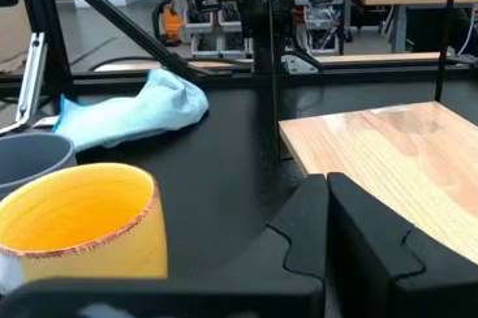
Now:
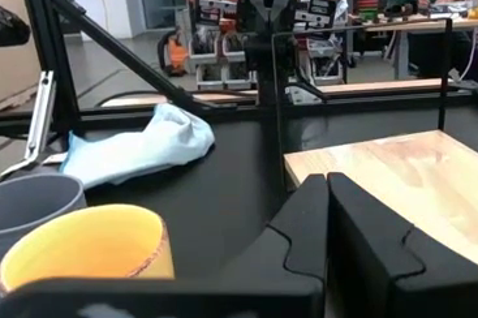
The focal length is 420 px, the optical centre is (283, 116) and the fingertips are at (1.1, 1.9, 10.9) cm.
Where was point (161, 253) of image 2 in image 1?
[153, 212]
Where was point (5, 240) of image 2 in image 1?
out of view
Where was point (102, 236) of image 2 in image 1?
[90, 194]
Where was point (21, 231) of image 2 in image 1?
[9, 188]
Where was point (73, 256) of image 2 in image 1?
[60, 213]
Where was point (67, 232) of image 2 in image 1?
[54, 189]
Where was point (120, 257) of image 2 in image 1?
[108, 216]
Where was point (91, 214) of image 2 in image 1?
[80, 172]
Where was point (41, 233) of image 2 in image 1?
[28, 190]
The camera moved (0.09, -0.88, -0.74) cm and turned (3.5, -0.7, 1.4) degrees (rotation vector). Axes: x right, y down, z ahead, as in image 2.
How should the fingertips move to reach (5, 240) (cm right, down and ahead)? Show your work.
Same point in image 1: out of view, so can't triangulate
Depth ≈ 27.7 cm
Right of the camera ≈ -18.5 cm
Down from the camera ≈ 8.3 cm
From the fingertips = (right, down, depth) - fingertips = (-18.5, 8.3, 27.7) - (1.1, 1.9, 10.9) = (-19.6, 6.4, 16.8) cm
Between the fingers? no
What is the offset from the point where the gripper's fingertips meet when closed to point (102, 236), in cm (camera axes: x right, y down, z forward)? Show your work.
Same point in image 1: (90, 194)
Lens distortion: small
With the camera's turn undone = (90, 194) rotated by (-3.5, 0.7, -1.4) degrees = (96, 225)
Parallax in y = 225 - 236 = -11 px
Pixels from centre = 225 - 116 = 109 px
Depth = (focal length * move down - pixels from centre * move ahead) / parallax = (420 * (-0.88) - 109 * (-0.74)) / (-11) = (-369.6 - (-80.66)) / (-11) = -288.94 / (-11) = 26.3 cm
Right of the camera = (x - centre x) * depth / focal length = (102 - 283) * 26.3 / 420 = -11.3 cm
Down from the camera = (y - centre y) * depth / focal length = (236 - 116) * 26.3 / 420 = 7.5 cm
From the fingertips = (right, down, depth) - fingertips = (-11.3, 7.5, 26.3) - (1.1, 1.9, 10.9) = (-12.4, 5.6, 15.4) cm
Between the fingers? no
